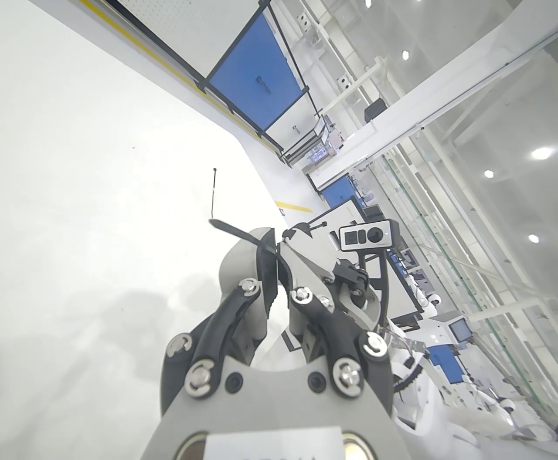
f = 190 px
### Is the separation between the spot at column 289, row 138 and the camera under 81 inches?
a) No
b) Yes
a)

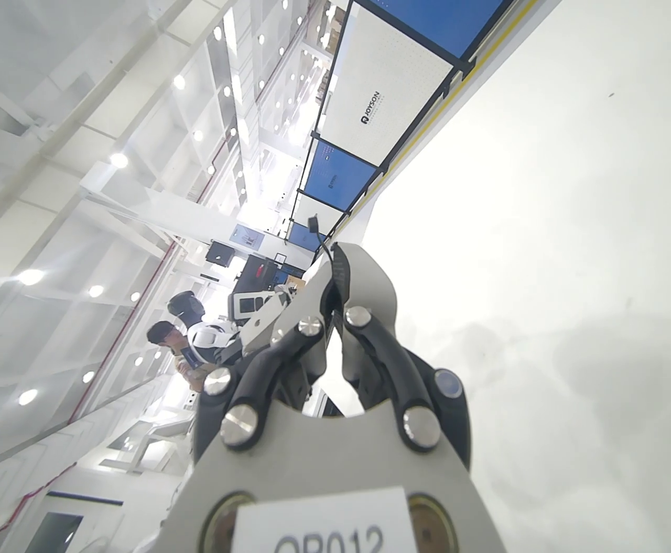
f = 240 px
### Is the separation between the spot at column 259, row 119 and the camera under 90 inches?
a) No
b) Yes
a)

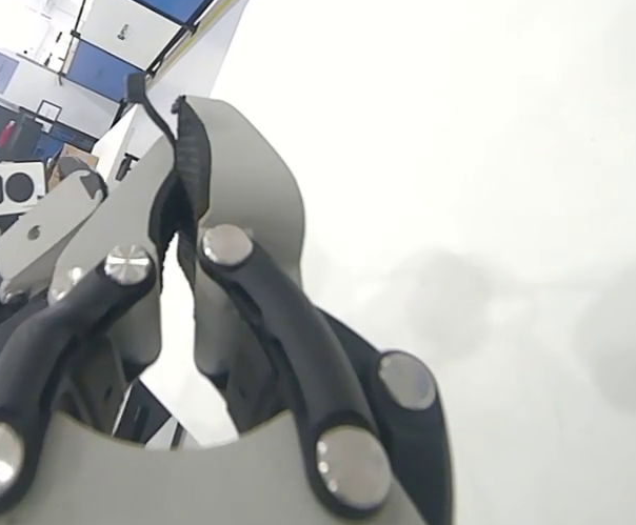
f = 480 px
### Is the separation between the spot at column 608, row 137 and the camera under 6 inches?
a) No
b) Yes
a)

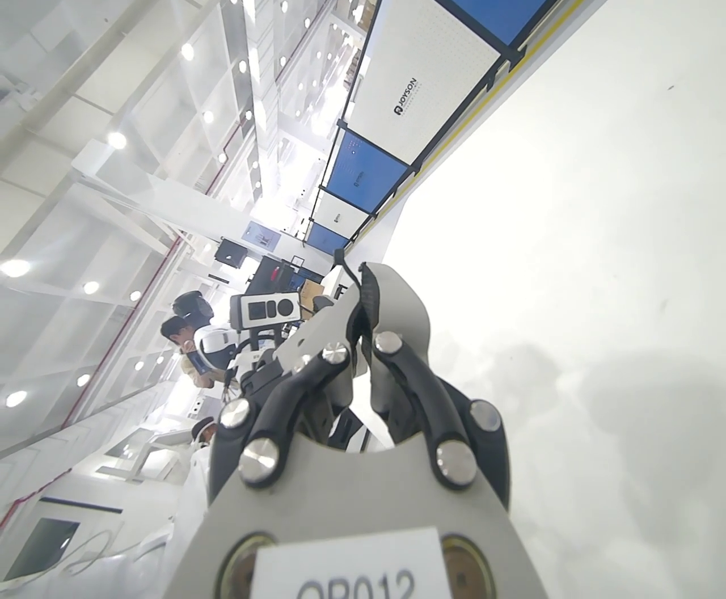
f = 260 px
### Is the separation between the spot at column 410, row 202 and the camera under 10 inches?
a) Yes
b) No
b)

